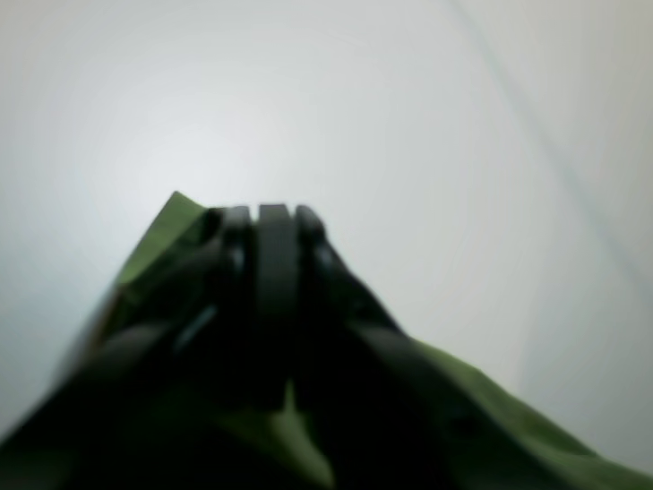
Need depth of the point at (12,320) from the camera.
Answer:
Somewhere near 6.6 inches.
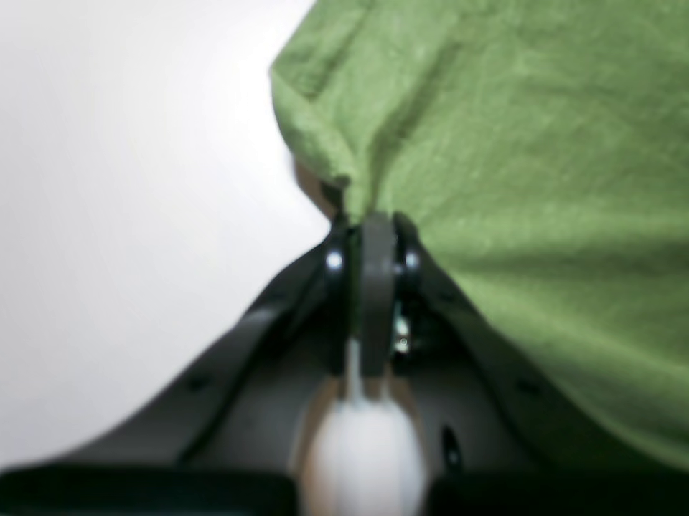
Need depth of the point at (602,93) from the camera.
Answer:
Somewhere near 5.1 inches.
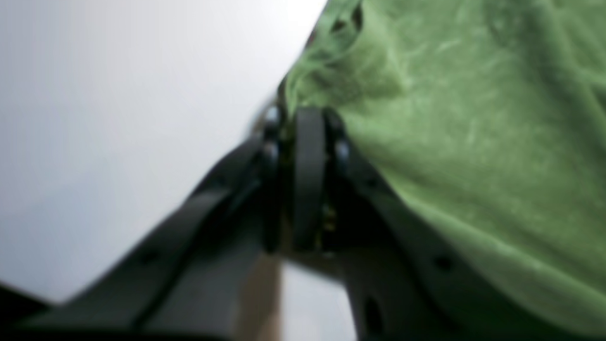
Need depth of the point at (199,219) from the camera.
Answer:
Somewhere near 2.8 inches.
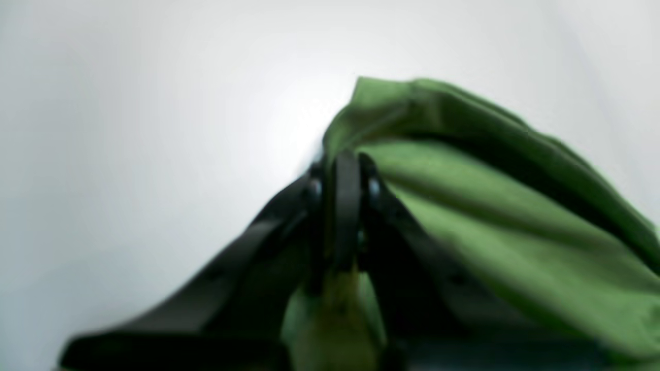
Need depth of the point at (376,30) from the camera.
Answer:
Somewhere near 6.3 inches.
